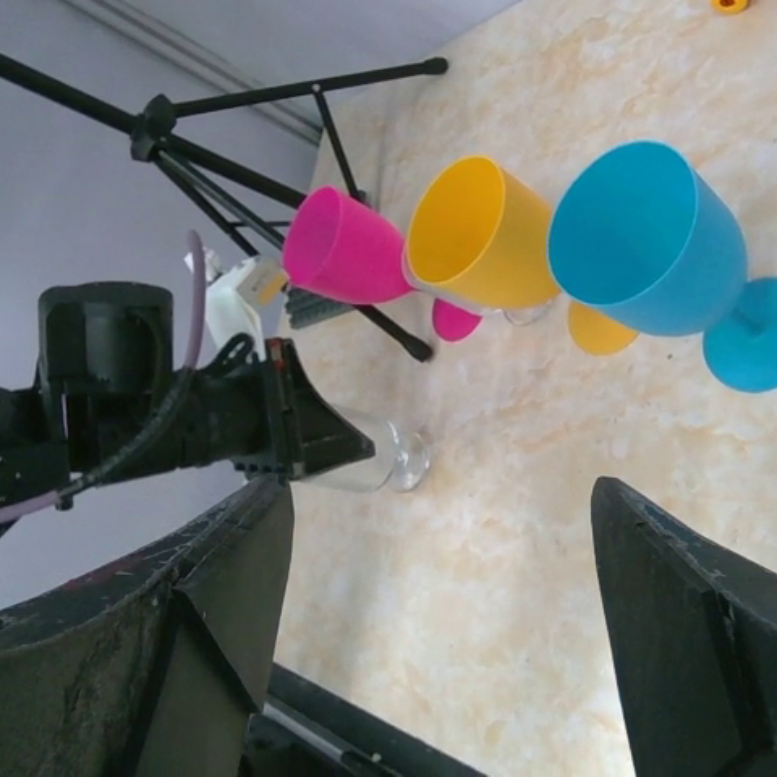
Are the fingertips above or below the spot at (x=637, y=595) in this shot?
Above.
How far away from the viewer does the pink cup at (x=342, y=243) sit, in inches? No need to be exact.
21 inches.
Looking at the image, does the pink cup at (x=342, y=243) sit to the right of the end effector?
No.
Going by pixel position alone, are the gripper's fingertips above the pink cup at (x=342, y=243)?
No.
